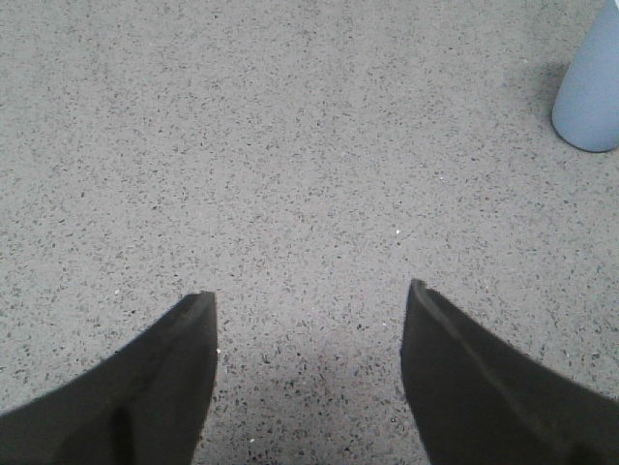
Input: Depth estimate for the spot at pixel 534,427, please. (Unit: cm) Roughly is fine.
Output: 7 cm
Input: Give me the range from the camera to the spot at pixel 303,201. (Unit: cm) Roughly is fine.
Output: 32 cm
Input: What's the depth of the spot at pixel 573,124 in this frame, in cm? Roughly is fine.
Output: 34 cm
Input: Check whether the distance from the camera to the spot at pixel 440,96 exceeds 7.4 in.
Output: yes
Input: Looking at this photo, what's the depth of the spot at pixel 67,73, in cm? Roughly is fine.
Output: 37 cm
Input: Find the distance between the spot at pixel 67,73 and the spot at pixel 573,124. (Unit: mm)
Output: 380 mm
